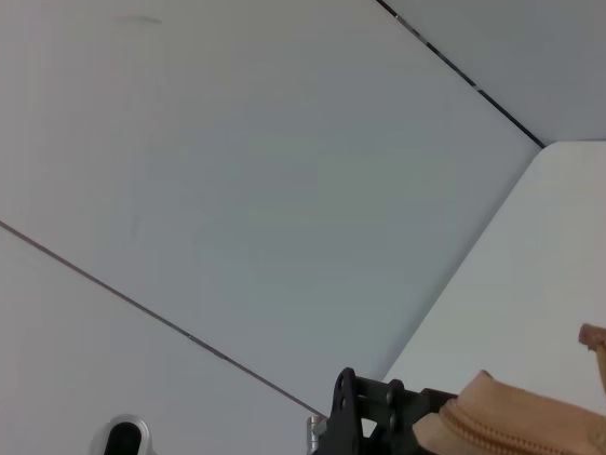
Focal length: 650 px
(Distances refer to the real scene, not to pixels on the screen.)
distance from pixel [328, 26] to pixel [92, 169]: 28 cm
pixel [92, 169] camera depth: 64 cm
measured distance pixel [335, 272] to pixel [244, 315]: 11 cm
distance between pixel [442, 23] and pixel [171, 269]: 37 cm
